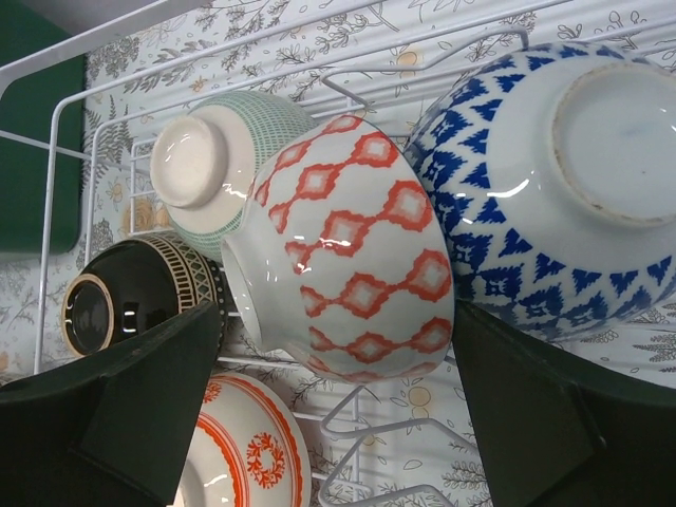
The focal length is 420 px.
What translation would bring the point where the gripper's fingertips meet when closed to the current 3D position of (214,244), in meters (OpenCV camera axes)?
(-0.067, -0.027, 0.080)

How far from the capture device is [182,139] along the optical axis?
215mm

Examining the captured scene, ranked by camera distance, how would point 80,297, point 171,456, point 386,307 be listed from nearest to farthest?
1. point 171,456
2. point 386,307
3. point 80,297

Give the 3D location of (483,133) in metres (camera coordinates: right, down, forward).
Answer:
(0.045, -0.039, 0.129)

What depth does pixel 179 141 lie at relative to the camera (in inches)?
8.52

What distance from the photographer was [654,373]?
0.619ft

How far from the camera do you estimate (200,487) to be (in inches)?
8.10

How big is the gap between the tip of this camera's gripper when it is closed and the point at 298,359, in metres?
0.03

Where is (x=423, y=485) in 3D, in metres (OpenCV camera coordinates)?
(0.047, 0.127, 0.230)

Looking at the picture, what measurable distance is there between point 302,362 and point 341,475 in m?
0.13

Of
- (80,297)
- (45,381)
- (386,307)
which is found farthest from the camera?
(80,297)

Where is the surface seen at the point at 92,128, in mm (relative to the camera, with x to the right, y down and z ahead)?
(-235, -124, 392)

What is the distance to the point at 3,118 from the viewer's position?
0.33m

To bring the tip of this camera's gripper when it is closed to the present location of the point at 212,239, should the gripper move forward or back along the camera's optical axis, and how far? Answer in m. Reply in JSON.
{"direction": "forward", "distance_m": 0.078}

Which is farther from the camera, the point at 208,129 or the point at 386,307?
the point at 208,129

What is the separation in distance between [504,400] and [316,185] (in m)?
0.08

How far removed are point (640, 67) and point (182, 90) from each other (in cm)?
32.2

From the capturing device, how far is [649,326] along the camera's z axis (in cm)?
19.1

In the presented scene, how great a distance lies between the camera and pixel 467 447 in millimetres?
220

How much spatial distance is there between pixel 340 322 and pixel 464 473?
0.479 ft

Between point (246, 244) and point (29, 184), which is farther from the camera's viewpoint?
point (29, 184)

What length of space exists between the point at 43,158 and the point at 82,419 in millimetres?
368

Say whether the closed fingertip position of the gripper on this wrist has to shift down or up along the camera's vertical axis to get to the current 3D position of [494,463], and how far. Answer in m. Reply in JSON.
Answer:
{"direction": "down", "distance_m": 0.034}

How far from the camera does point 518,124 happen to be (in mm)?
124

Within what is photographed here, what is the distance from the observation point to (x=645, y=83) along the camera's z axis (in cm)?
11.6

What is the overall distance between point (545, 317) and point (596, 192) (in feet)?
0.14

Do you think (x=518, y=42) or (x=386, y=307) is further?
(x=518, y=42)
